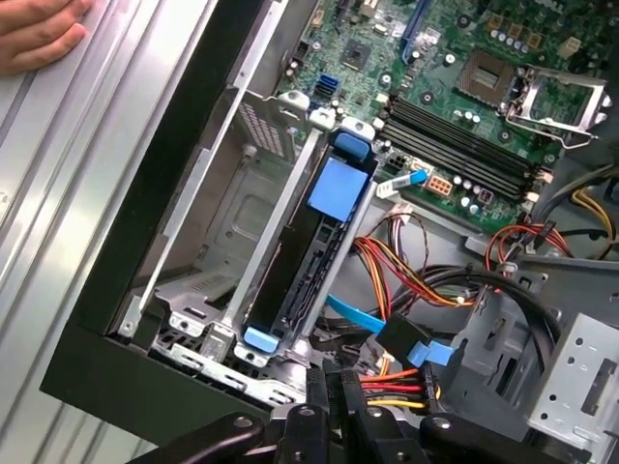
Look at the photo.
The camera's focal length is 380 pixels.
Could you check if the point at x=490, y=51 is closer to the camera than 71 cm? Return a boolean.
true

At what distance from the camera does the point at x=480, y=312 appear in cm? Digits only.
28.9

What distance separates the disk at x=311, y=262 from the camera in cm? Digits only.
19.3

I want to know how far the point at x=309, y=180 is from the camera. I need it in cm. Digits only.
19.3

